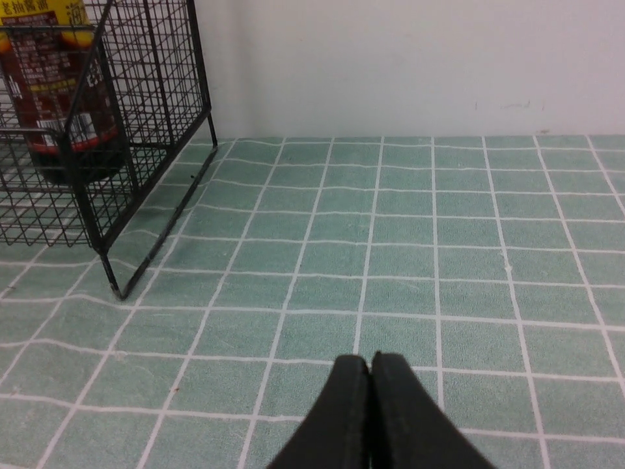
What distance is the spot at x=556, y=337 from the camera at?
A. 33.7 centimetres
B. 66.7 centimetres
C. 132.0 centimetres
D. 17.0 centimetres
A. 33.7 centimetres
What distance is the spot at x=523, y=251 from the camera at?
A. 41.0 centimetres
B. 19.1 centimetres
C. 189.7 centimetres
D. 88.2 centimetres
A. 41.0 centimetres
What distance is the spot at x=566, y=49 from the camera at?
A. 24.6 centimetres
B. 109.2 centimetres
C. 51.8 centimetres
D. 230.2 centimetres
C. 51.8 centimetres
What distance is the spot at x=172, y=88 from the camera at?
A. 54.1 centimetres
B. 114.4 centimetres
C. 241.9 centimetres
A. 54.1 centimetres
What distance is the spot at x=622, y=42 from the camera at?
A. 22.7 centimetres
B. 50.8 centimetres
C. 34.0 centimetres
B. 50.8 centimetres
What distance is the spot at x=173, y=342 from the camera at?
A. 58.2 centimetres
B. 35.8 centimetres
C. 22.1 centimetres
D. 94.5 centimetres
B. 35.8 centimetres
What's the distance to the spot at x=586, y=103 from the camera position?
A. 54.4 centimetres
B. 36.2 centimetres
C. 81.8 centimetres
A. 54.4 centimetres
